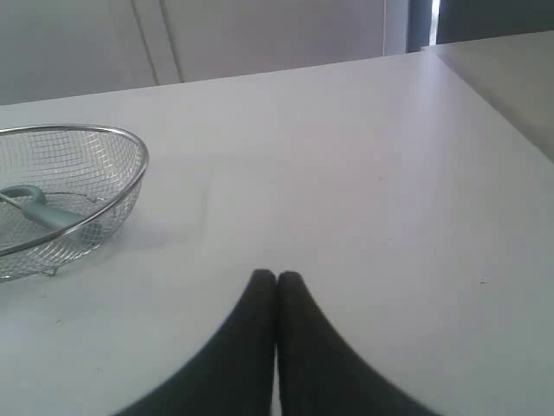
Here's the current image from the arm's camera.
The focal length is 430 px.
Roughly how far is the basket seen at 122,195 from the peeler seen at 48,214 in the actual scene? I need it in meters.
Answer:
0.109
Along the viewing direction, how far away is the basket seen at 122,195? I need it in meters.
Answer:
0.351
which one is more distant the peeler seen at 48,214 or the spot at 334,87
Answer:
spot at 334,87
